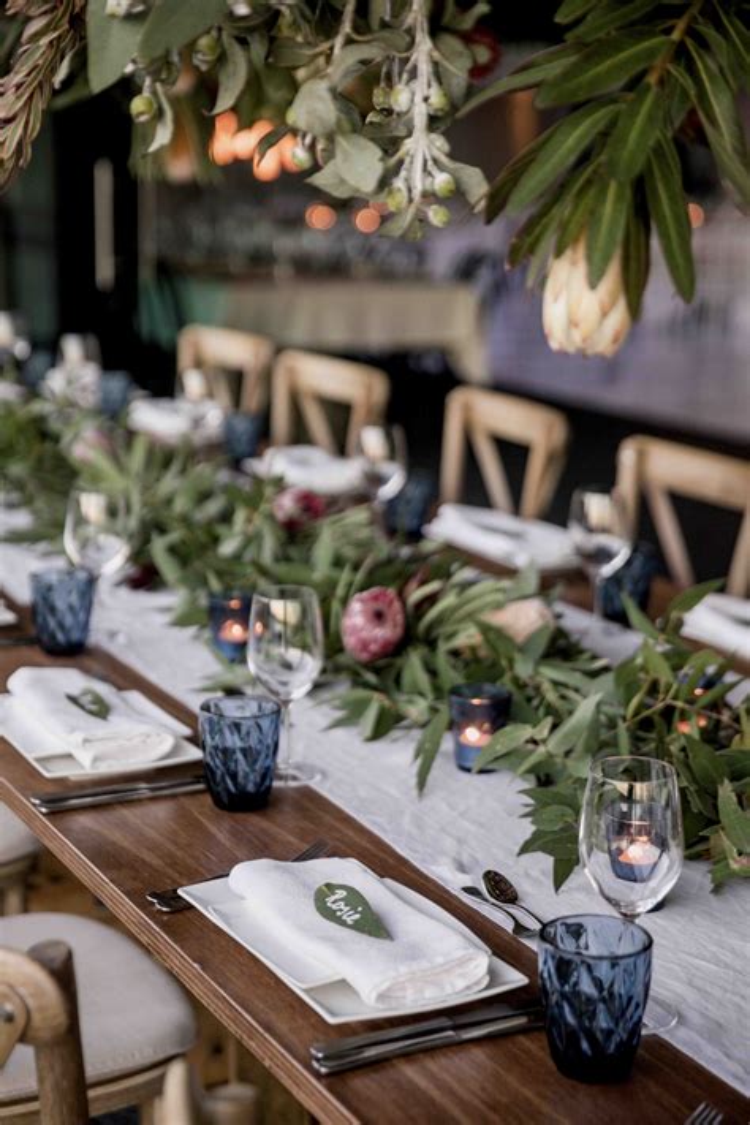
[request] Ignore everything else; how wide is the clear wine glass seen at (633, 844), in meters?
[reply] about 0.07 m
[request] From end to end, how long is the clear wine glass seen at (633, 844), in meters?
[reply] about 0.19 m
[request] Could you estimate how far the clear wine glass seen at (633, 844) is from the camera, in meters?
[reply] about 1.76 m
[request] Tell me how long the white rectangular plate seen at (317, 977) is, end to end. Measure in meters.
[reply] about 0.24 m
